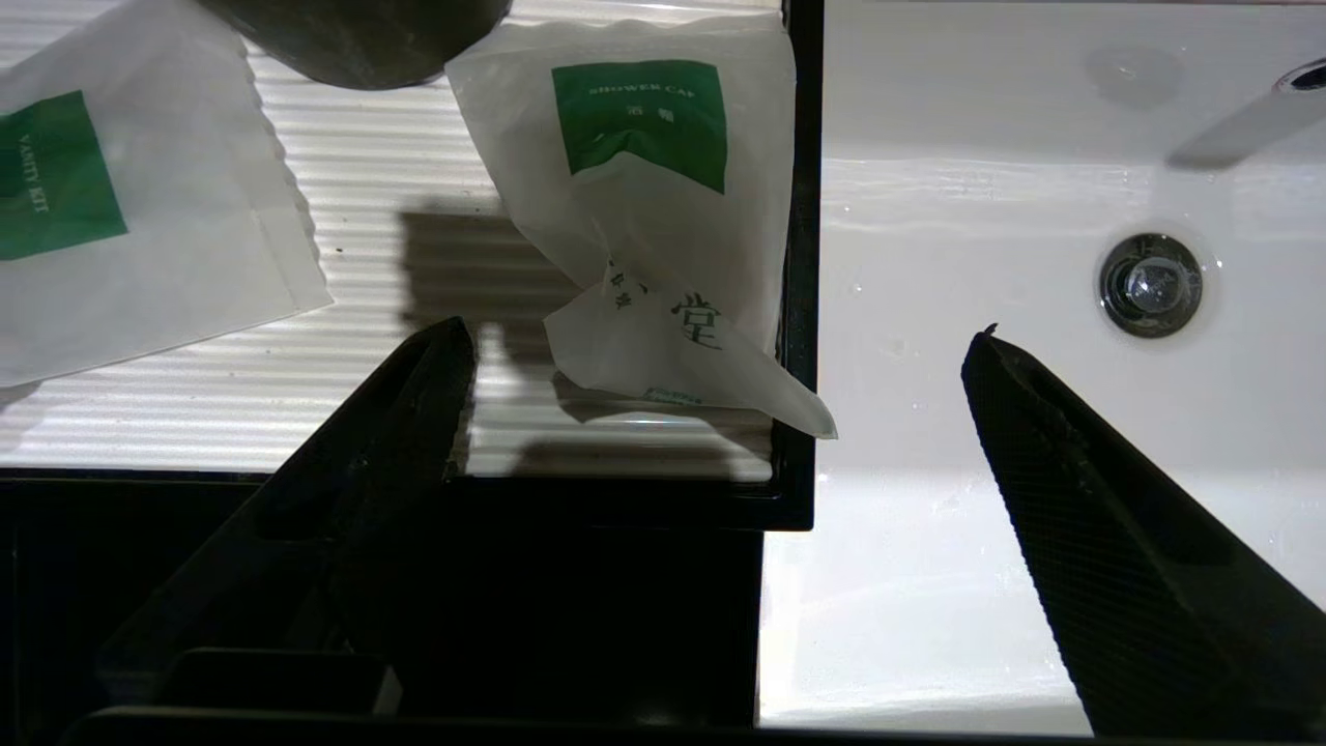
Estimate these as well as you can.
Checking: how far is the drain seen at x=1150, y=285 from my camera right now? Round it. ~37 cm
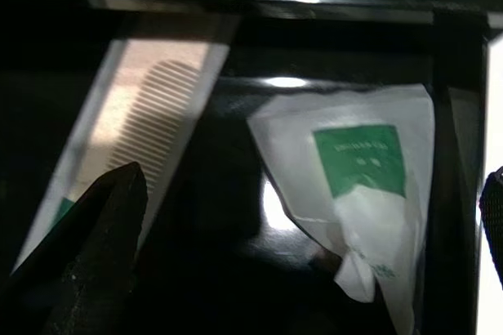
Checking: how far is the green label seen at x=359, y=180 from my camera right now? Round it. ~18 cm
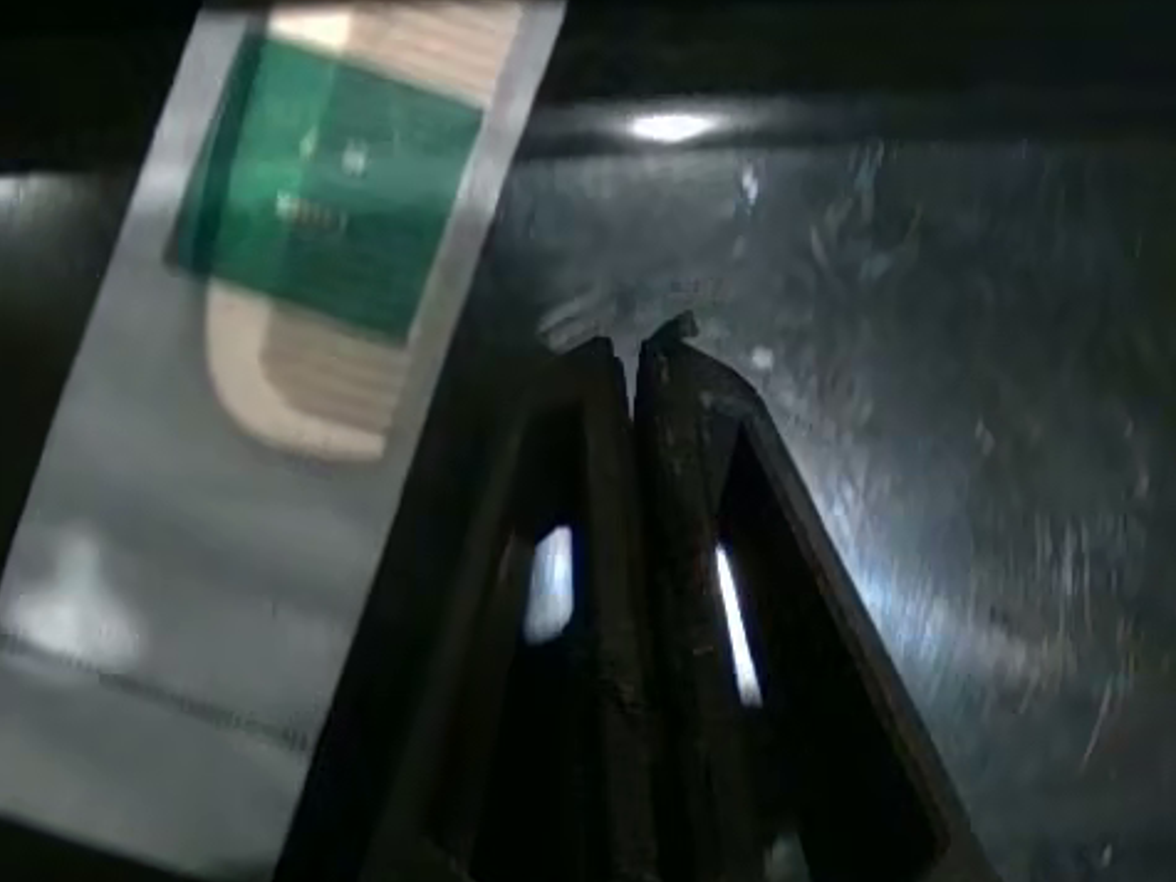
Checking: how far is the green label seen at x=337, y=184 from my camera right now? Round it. ~18 cm
